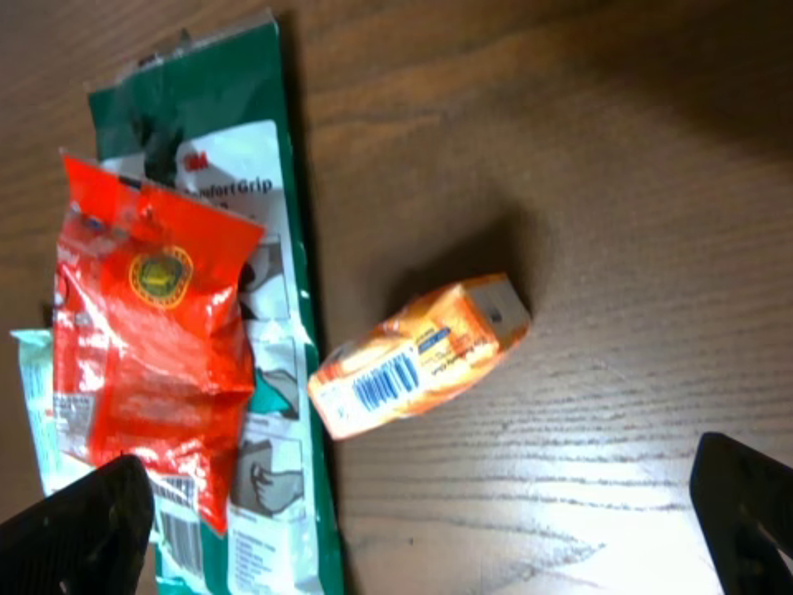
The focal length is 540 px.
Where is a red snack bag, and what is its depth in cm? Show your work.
Location: (154, 377)
Opposite edges: (55, 338), (249, 351)
Span in pixels = sqrt((249 - 55)^2 + (351 - 338)^2) = 194 px
Physical span ≈ 8.8 cm
Distance = focal length * physical span / span in pixels = 540 * 8.8 / 194 = 24.5 cm
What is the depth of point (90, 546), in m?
0.078
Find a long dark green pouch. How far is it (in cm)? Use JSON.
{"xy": [190, 116], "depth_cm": 25.4}
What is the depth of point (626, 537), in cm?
20.6
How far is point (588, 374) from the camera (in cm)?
20.3
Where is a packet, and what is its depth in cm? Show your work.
Location: (389, 377)
Opposite edges: (323, 419), (516, 297)
Span in pixels = sqrt((516 - 323)^2 + (419 - 297)^2) = 228 px
Physical span ≈ 8.2 cm
Distance = focal length * physical span / span in pixels = 540 * 8.2 / 228 = 19.4 cm
